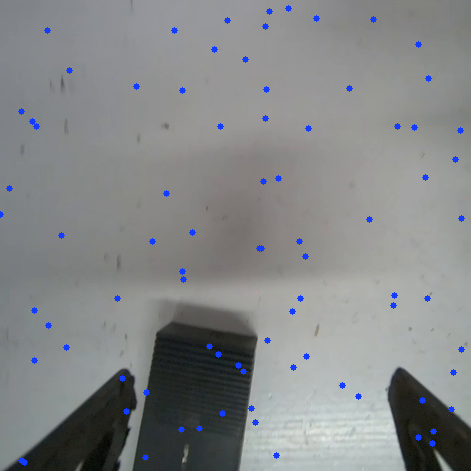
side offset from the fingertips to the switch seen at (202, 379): left: 3.4 cm
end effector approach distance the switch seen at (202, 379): 4.8 cm
